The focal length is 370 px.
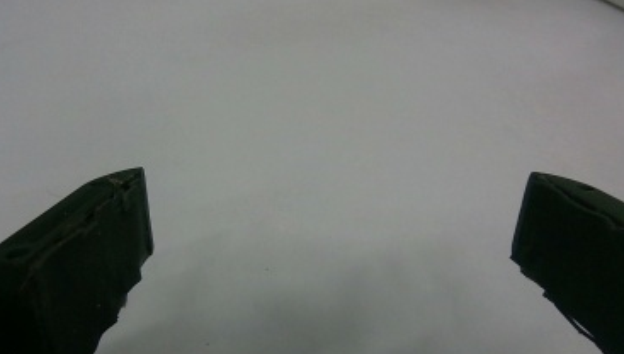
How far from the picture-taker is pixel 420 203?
0.601 feet

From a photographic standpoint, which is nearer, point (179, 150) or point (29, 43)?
point (179, 150)

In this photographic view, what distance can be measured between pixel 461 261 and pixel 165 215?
133 mm

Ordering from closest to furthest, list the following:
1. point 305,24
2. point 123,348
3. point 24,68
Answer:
point 123,348
point 24,68
point 305,24

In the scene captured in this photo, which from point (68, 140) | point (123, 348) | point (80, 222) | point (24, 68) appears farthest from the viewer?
point (24, 68)

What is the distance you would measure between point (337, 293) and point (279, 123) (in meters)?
0.106

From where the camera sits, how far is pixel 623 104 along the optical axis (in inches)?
10.06

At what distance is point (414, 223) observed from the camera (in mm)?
175

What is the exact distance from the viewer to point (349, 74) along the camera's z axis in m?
0.254

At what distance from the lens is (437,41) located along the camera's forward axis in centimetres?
29.5

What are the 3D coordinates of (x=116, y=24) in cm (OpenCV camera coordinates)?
(-15.2, -11.8, 27.7)

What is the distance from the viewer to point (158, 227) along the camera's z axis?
0.532 ft

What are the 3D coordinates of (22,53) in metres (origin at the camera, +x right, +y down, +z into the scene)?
(-0.199, -0.085, 0.243)

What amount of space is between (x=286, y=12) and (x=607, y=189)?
25.5 centimetres

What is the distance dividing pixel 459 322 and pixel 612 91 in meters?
0.229

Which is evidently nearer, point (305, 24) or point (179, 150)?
point (179, 150)

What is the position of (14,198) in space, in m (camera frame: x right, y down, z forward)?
(-0.139, 0.010, 0.165)

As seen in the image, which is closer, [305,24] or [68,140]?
[68,140]

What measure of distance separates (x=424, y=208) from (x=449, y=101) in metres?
0.095

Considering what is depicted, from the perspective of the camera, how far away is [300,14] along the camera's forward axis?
30.8 centimetres

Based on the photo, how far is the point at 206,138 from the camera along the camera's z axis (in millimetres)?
202

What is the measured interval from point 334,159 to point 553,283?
128mm

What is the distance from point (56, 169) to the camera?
0.179m
